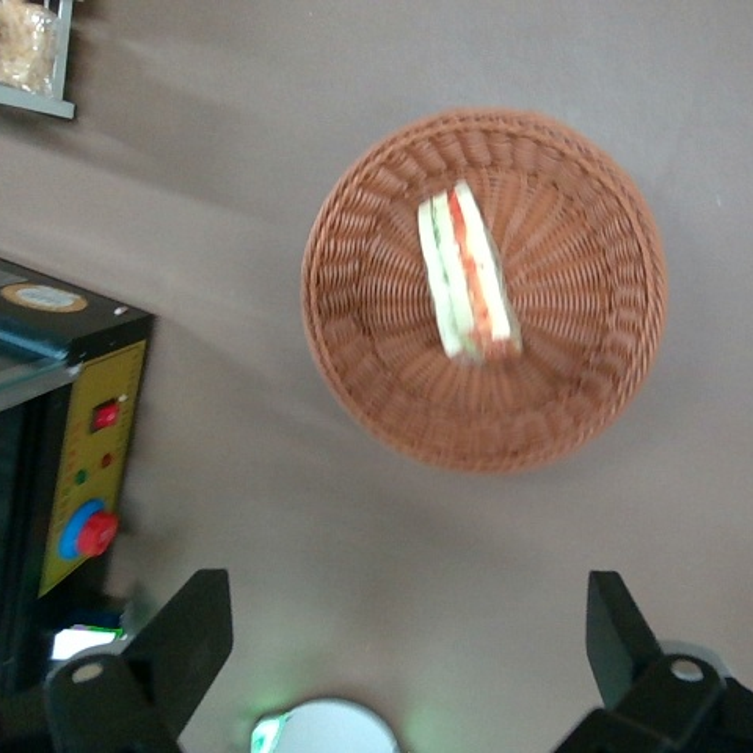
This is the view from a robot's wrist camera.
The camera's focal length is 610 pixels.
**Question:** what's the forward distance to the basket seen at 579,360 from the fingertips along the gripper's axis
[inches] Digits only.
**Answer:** 14.9

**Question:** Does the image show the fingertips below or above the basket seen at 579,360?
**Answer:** below

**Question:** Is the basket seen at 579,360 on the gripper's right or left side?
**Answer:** right

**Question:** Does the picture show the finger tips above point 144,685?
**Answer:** yes

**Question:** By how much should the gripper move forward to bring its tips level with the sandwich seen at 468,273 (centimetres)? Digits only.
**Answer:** 29.7

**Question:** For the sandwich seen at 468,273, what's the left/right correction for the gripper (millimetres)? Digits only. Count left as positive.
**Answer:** -20

